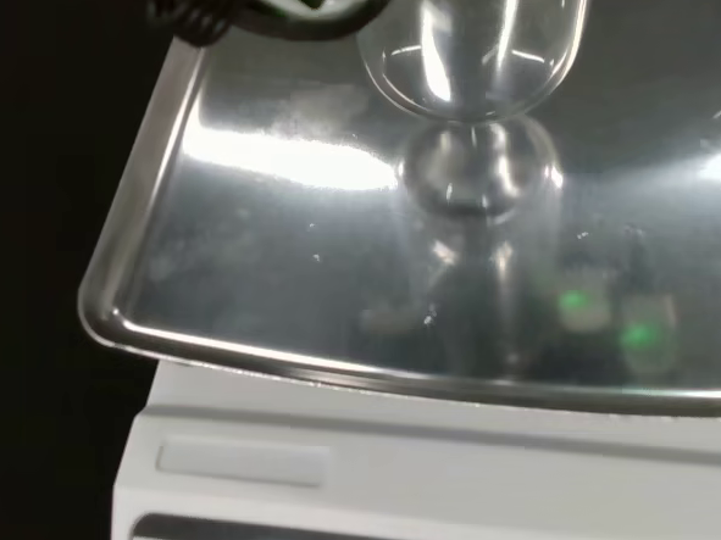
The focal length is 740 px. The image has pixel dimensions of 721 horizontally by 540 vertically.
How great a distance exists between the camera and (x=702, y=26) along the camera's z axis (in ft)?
0.63

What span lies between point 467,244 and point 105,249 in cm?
9.0

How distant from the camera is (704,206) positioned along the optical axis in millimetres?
169

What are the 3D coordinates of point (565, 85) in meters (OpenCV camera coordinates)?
(0.053, -0.048, 0.192)

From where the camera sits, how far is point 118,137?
29.8cm

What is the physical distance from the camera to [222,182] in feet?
0.65

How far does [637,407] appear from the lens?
0.483 feet

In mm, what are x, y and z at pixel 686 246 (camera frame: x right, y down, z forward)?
(72, -5, 165)

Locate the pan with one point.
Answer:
(259, 284)

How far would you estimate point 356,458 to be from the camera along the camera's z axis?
171 mm

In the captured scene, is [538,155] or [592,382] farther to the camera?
[538,155]

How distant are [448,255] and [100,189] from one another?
6.52 inches

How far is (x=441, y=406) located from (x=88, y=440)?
124 millimetres

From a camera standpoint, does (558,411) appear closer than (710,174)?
Yes

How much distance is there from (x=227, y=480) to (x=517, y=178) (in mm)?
100

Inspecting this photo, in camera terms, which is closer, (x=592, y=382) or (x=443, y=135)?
(x=592, y=382)

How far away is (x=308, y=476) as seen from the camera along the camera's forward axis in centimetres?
17.1

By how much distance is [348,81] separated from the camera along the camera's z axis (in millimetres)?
208
